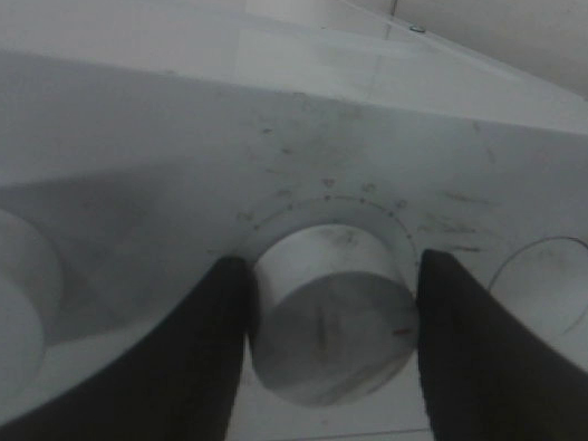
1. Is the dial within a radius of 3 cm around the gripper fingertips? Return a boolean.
True
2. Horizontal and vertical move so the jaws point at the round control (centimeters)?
The offset is 5.6 cm to the left and 1.6 cm up.
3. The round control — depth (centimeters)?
The camera is 9.7 cm from the round control.
